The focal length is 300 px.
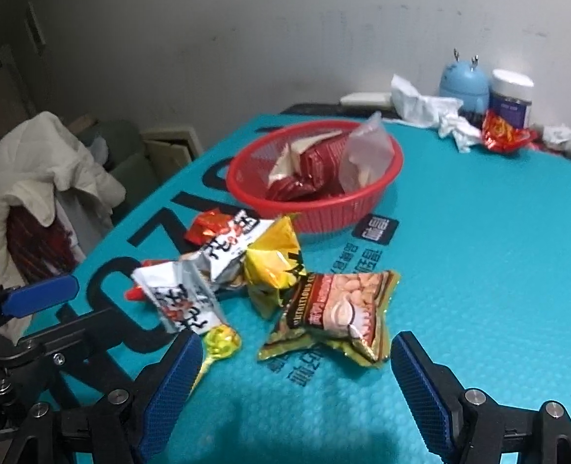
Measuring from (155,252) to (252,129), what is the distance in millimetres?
297

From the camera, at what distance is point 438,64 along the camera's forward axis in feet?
1.340

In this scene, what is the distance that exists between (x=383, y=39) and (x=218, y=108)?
1.674 feet

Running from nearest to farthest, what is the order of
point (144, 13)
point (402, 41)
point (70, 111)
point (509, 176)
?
point (509, 176), point (402, 41), point (144, 13), point (70, 111)

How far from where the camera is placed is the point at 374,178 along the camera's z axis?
0.930 ft

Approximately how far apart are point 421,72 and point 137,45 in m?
0.884

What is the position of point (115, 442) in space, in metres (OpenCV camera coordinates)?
(-0.042, 0.050, 0.051)

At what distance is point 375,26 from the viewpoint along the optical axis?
42.6 centimetres

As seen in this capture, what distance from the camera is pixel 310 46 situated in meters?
0.524

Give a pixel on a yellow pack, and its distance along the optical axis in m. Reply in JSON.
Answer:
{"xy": [271, 270], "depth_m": 0.193}

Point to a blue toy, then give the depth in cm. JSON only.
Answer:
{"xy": [462, 83], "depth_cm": 34.9}

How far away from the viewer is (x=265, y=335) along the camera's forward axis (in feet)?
0.739

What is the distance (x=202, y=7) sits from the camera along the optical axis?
0.573 m

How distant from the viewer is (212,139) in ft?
2.984

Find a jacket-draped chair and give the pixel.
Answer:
(32, 183)

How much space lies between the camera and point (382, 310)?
19.0 cm

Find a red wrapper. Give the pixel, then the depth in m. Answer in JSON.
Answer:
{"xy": [502, 133], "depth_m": 0.314}

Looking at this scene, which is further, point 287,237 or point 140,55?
point 140,55

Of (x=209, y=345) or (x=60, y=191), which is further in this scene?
(x=60, y=191)

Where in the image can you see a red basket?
(254, 198)

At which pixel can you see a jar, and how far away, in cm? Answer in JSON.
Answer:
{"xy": [512, 95], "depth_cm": 31.4}

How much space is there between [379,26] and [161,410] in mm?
577

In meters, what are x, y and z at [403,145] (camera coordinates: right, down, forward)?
(0.162, -0.122, 0.384)
